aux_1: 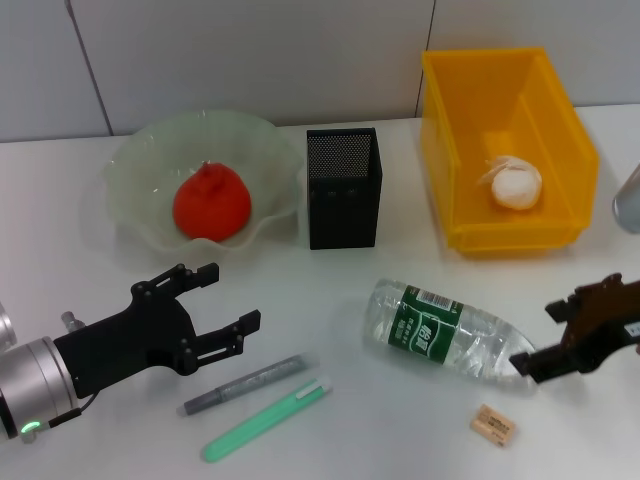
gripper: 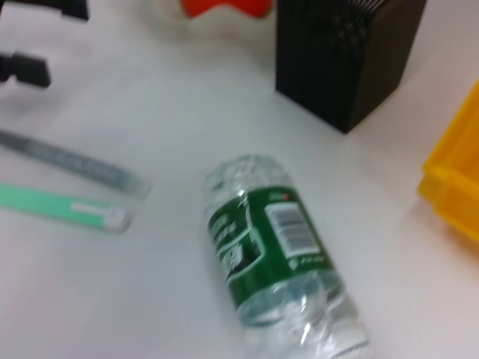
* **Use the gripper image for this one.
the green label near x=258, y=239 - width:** 2 in
